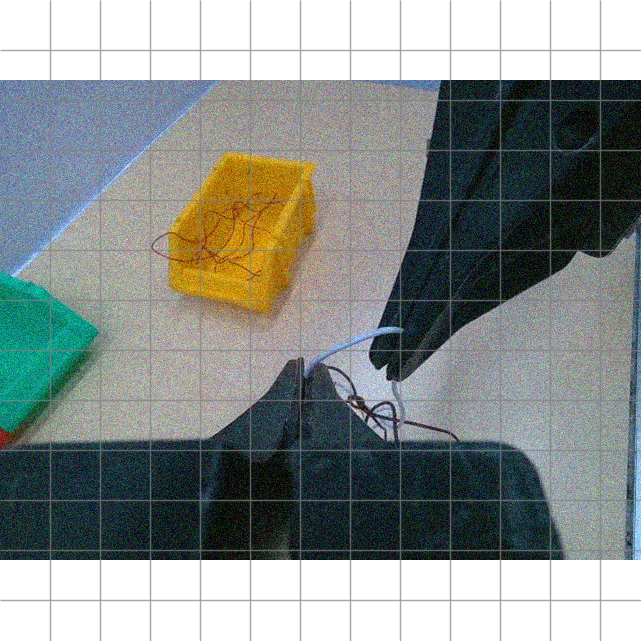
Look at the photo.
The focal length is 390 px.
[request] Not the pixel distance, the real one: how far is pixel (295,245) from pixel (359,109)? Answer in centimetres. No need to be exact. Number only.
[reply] 33
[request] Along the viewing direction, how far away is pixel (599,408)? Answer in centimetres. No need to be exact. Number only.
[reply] 35
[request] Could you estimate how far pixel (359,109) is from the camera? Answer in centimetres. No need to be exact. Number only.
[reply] 64
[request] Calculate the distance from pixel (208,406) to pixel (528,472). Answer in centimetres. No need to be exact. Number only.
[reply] 38
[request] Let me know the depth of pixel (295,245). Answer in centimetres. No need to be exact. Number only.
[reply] 46
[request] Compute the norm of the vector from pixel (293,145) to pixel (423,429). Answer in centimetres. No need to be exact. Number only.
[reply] 47
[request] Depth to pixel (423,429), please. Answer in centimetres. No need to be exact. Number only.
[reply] 35
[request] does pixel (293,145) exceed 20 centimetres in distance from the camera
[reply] Yes
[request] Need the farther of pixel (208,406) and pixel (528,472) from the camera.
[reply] pixel (208,406)
